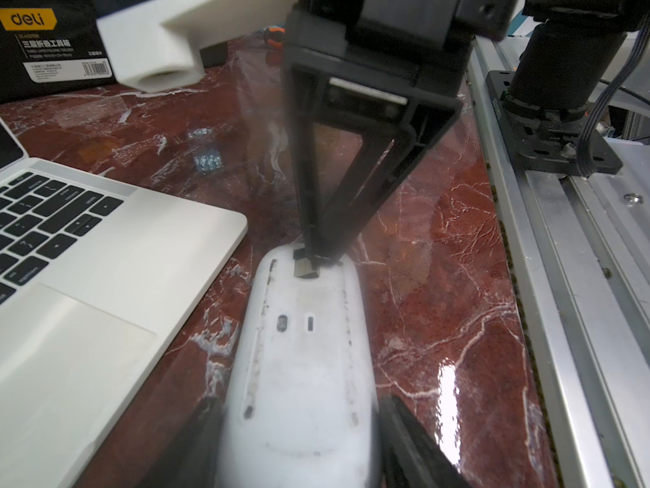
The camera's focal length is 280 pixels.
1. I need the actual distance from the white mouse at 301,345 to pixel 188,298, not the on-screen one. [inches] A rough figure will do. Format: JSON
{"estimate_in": 3}
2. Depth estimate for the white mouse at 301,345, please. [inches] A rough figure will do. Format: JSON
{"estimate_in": 4}
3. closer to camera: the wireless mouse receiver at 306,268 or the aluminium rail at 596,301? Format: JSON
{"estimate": "wireless mouse receiver"}
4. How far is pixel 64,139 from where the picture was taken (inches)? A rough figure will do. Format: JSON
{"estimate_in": 10}
